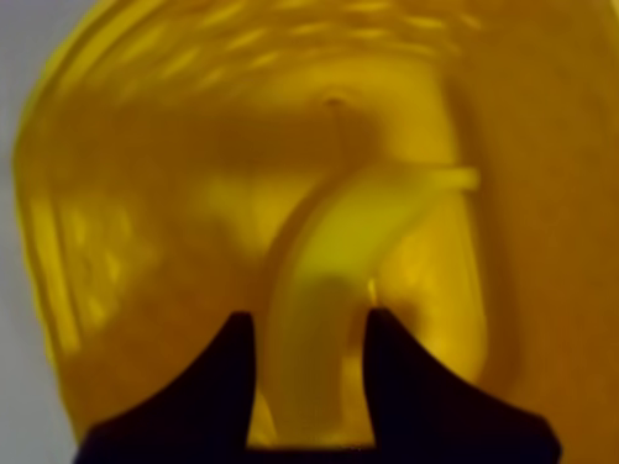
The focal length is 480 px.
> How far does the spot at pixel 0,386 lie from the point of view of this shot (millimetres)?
Approximately 257 mm.
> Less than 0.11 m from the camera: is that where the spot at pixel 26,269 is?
no
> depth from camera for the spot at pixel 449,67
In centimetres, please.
It's about 20.2 cm away.
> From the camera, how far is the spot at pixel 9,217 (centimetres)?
Looks like 25.2 cm.
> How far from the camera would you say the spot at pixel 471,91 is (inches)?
Its depth is about 8.0 in.
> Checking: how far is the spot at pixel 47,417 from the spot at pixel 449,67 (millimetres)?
approx 300 mm
